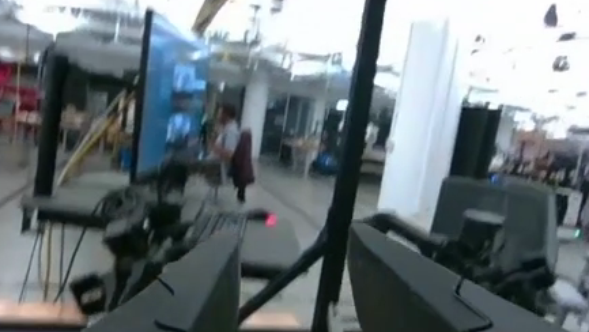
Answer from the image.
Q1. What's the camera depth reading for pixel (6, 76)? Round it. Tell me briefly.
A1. 479 cm, roughly.

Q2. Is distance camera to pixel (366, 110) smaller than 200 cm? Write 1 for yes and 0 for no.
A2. 1

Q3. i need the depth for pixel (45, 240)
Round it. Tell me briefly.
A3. Looks like 119 cm.

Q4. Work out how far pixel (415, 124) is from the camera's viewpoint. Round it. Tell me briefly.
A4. 444 cm.

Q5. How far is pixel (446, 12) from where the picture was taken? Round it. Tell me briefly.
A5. Its depth is about 428 cm.

